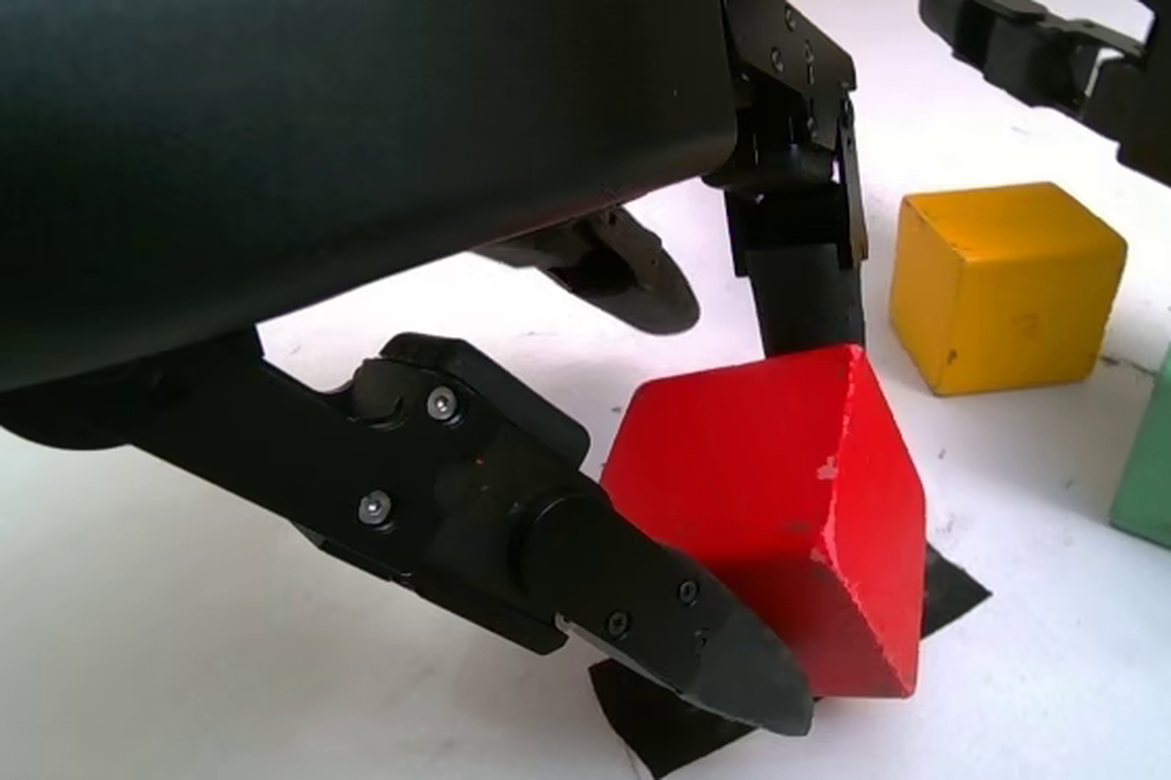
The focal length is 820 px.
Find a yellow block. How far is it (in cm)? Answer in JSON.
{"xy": [1009, 272], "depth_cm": 21.6}
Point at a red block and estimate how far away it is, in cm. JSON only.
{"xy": [808, 549], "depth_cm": 12.0}
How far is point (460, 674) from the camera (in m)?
0.177
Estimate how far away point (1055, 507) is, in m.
0.206
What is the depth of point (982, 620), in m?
0.182
